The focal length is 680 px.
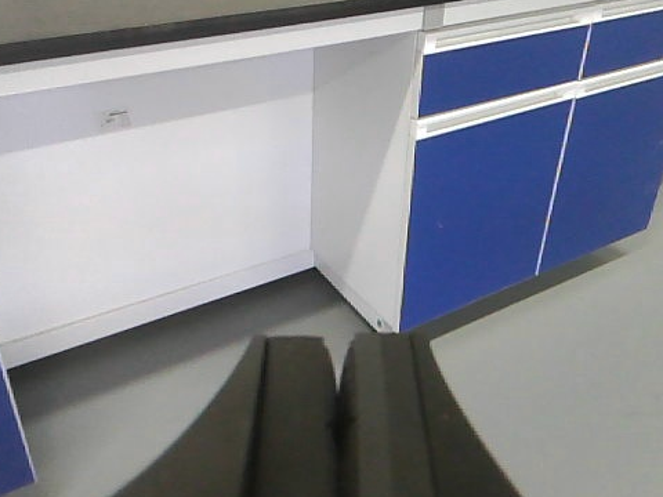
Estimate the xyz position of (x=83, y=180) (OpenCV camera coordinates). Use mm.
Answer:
(-445, -123, 1224)

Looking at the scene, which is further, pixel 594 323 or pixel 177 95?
pixel 594 323

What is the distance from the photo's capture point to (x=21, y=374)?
1.366 meters

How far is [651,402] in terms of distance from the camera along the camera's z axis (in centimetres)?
131.8

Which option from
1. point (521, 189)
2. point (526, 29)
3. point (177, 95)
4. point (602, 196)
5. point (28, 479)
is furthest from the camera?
point (602, 196)

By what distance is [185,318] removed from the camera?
1523 mm

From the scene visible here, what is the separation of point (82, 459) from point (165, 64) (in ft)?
2.394

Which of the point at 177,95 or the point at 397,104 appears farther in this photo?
the point at 177,95

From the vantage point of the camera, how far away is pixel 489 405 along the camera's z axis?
1307 mm

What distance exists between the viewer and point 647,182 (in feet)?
5.214

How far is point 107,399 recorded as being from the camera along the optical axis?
131.8 centimetres

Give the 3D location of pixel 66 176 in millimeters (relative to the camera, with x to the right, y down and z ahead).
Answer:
(-466, -128, 1203)

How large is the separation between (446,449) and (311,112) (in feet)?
4.437

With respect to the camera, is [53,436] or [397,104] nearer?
[397,104]

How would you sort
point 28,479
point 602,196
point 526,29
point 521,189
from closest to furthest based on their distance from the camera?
point 28,479, point 526,29, point 521,189, point 602,196

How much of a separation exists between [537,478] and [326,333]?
1.716ft

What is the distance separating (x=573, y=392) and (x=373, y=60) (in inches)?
29.28

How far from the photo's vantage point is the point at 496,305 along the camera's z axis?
1563 millimetres

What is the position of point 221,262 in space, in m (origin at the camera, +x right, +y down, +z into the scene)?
(-0.240, 0.031, 1.488)

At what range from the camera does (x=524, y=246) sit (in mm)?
1437

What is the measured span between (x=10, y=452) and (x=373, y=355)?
1049 mm

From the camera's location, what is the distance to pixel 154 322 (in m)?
1.503

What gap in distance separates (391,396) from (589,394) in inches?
53.22
